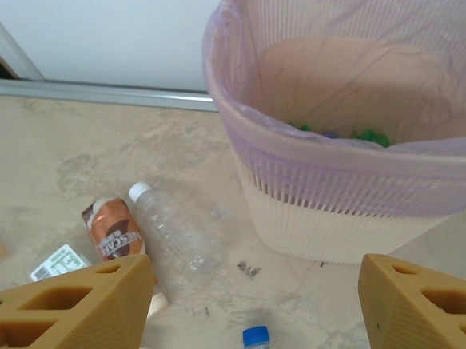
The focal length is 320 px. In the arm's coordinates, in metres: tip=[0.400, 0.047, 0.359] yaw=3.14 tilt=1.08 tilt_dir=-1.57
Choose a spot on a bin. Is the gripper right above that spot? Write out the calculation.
Bin: at (336, 221)
Going straight down, the gripper lands at: (261, 347)
Error right in the image ≈ 0.065 m
Error up in the image ≈ 0.081 m
Image right, in the arm's axes = (cos(yaw), sin(yaw)) = (cos(3.14), sin(3.14)) = (-1.000, 0.002)
Image up, in the arm's axes = (-sin(yaw), cos(yaw)) = (-0.002, -1.000)
Move = error right * image right + error up * image up = 0.065 * (-1.000, 0.002) + 0.081 * (-0.002, -1.000) = (-0.065, -0.081) m
Goal = tip + move = (0.400, 0.047) + (-0.065, -0.081) = (0.335, -0.034) m
Length of the move = sqrt((-0.065)^2 + (-0.081)^2) = 0.104 m
Lined up (within 0.02 m)? 0.104 >= 0.02, so no
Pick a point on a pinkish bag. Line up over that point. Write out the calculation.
Pinkish bag: at (240, 137)
Going straight down, the gripper lands at: (261, 347)
Error right in the image ≈ -0.012 m
Error up in the image ≈ 0.101 m
Image right, in the arm's axes = (cos(yaw), sin(yaw)) = (cos(3.14), sin(3.14)) = (-1.000, 0.002)
Image up, in the arm's axes = (-sin(yaw), cos(yaw)) = (-0.002, -1.000)
Move = error right * image right + error up * image up = -0.012 * (-1.000, 0.002) + 0.101 * (-0.002, -1.000) = (0.012, -0.101) m
Goal = tip + move = (0.400, 0.047) + (0.012, -0.101) = (0.412, -0.054) m
Length of the move = sqrt(0.012^2 + (-0.101)^2) = 0.102 m
Already lined up (within 0.02 m)? 0.102 >= 0.02, so no
